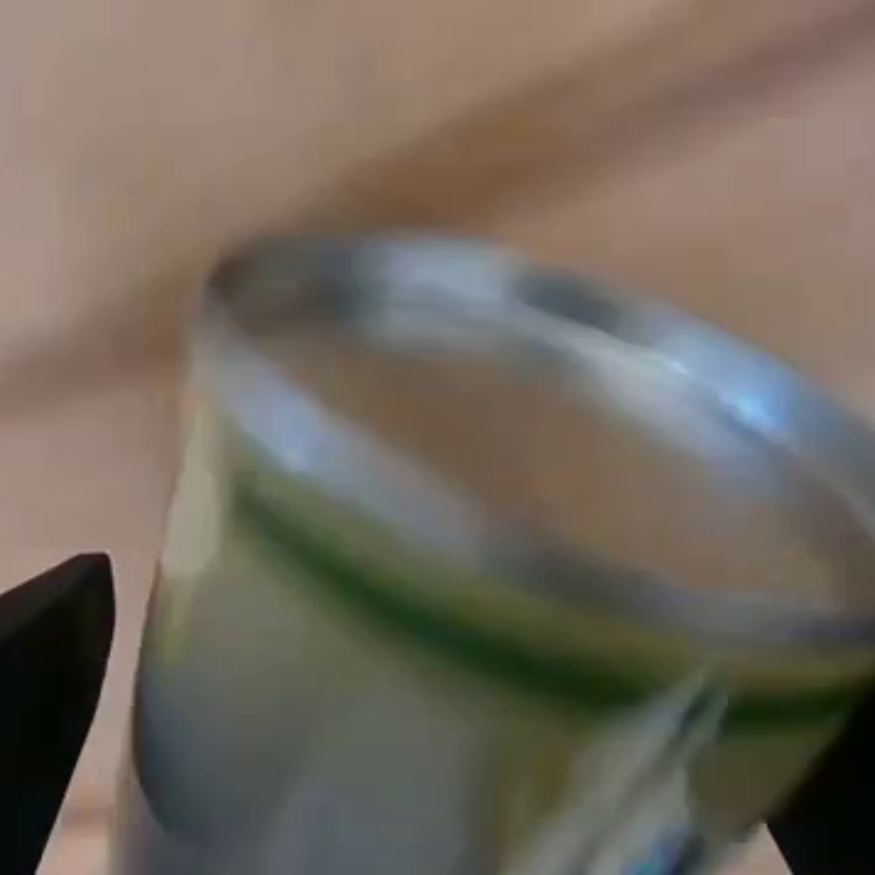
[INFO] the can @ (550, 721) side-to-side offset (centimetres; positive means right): +1.2
